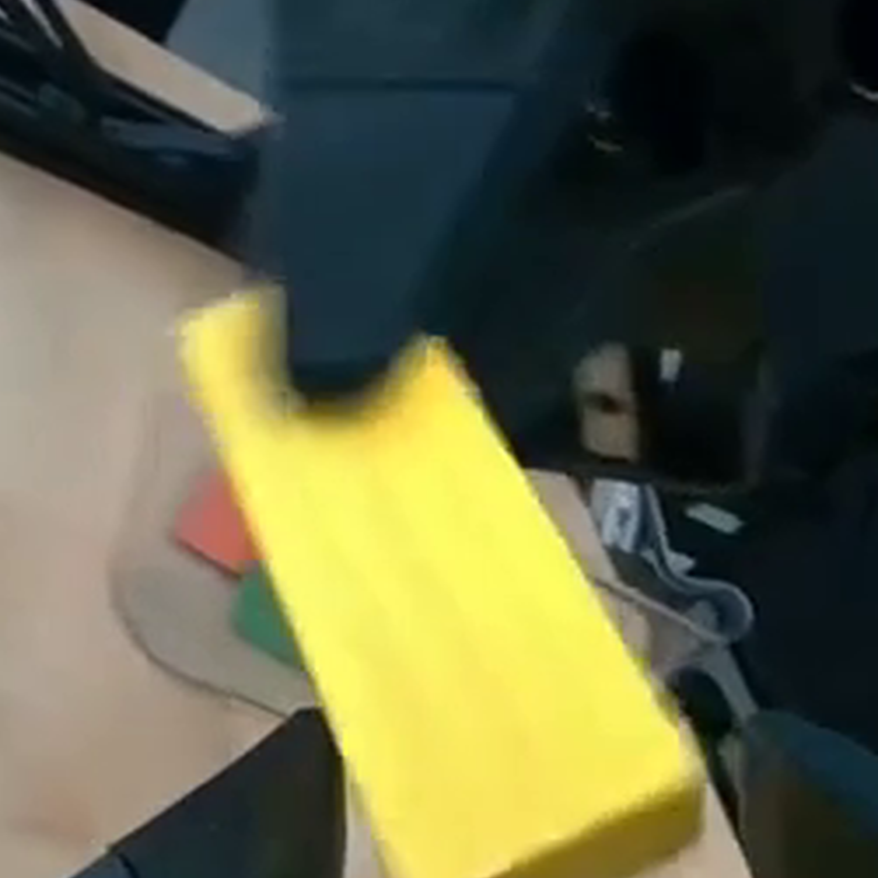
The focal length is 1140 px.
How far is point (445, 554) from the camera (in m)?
0.10
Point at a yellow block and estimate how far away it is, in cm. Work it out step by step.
Location: (515, 750)
Opposite edges: (302, 649), (558, 535)
Apparent size = √((558 - 302)² + (649 - 535)²) = 280 px
Real size ≈ 2.3 cm
Distance from the camera = focal length × real size / apparent size = 1140 × 2.3 / 280 = 9.4 cm
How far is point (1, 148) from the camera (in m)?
0.45
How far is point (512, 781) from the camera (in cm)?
8.6
